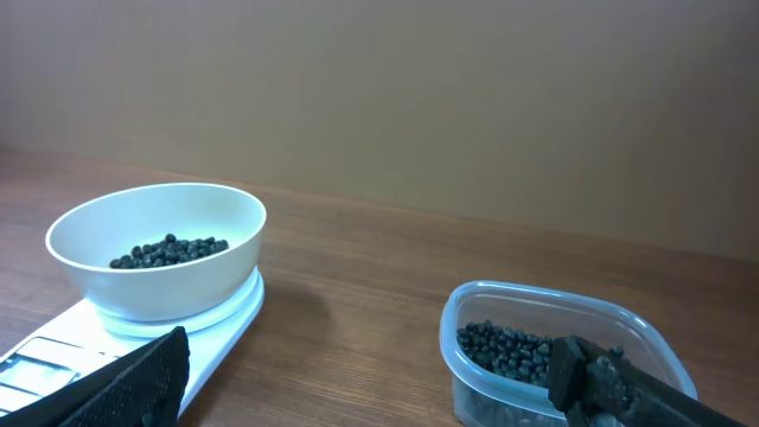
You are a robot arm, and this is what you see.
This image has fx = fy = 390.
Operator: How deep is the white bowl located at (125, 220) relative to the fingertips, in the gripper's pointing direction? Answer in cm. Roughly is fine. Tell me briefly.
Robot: Close to 26 cm.
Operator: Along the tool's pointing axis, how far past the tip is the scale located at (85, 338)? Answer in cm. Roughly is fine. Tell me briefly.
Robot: 16 cm from the fingertips.
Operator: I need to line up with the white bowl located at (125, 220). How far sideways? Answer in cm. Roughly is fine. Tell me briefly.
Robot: Maybe 25 cm to the left.
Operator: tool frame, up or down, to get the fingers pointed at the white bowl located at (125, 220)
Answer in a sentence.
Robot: Move the gripper down.
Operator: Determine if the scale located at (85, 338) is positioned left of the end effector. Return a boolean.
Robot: True
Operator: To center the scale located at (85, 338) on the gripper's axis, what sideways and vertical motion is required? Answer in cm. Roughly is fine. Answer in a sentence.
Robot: It's 23 cm to the left and 15 cm down.
